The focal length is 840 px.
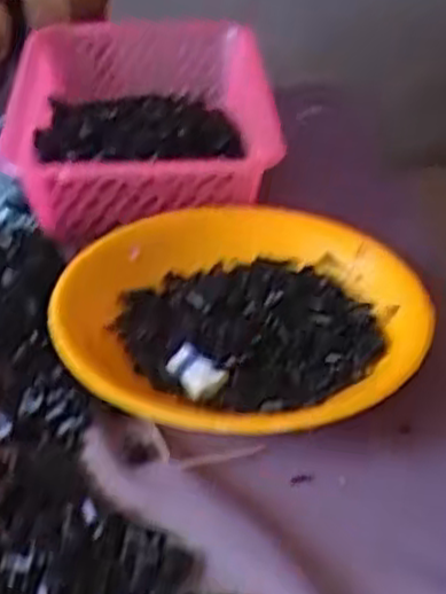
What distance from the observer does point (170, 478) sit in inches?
18.70

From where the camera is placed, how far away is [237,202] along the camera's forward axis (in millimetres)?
660

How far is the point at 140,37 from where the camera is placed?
2.861 feet

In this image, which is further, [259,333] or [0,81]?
[0,81]

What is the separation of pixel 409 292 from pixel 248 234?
5.19 inches

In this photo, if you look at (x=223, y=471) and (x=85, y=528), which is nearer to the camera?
(x=85, y=528)

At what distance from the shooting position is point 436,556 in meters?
0.438

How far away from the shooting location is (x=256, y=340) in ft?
1.775

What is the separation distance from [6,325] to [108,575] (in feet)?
0.712

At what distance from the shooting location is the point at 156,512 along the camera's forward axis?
452 mm

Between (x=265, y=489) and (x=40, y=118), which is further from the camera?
(x=40, y=118)

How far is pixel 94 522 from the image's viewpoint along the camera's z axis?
0.435 meters

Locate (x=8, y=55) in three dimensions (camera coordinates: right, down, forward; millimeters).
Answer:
(-232, -257, 958)

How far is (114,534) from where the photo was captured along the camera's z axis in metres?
0.437

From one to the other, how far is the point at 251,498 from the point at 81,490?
9.8cm

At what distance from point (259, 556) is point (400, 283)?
241 millimetres

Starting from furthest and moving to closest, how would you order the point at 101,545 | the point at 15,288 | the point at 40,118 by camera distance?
the point at 40,118 > the point at 15,288 > the point at 101,545

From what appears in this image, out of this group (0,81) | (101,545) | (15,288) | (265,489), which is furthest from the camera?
(0,81)

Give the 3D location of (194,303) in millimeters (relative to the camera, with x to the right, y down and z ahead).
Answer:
(-20, 5, 580)

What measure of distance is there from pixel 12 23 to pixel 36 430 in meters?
0.552

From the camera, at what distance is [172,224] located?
2.084ft

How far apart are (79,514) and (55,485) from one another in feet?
0.102

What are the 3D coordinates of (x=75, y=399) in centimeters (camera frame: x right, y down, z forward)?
(-8.9, 6.2, 50.2)
